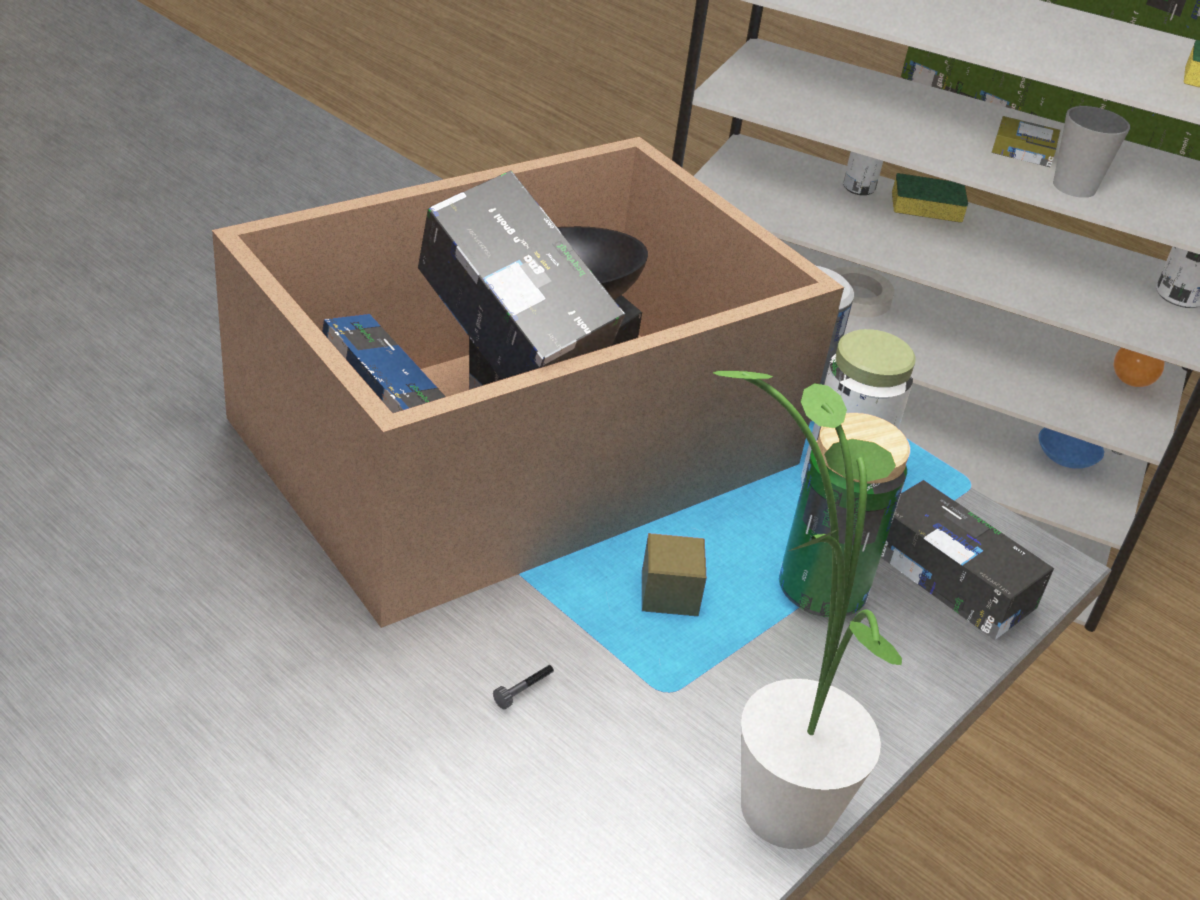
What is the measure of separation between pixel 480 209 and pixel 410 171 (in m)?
0.538

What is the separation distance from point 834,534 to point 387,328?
20.29 inches

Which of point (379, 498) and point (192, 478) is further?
point (192, 478)

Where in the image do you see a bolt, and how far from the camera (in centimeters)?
(507, 694), 89.6 centimeters

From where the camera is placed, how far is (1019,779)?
1.988 meters

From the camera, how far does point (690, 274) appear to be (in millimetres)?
1160

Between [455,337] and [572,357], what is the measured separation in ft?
0.879

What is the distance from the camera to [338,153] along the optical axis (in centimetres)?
146.3

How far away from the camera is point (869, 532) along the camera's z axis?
3.095ft

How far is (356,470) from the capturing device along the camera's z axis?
0.897m

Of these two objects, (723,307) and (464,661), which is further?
(723,307)

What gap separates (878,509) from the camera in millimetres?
931

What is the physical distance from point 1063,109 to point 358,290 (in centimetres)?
299.1

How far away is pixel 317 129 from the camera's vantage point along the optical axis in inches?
59.06

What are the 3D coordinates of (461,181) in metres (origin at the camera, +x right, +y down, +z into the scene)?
(-0.108, -0.210, 1.092)

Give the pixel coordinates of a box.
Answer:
(514, 279)

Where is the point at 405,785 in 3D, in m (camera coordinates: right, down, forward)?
(-0.118, 0.204, 0.848)

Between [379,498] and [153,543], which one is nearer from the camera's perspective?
[379,498]

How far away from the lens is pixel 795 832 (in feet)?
2.711
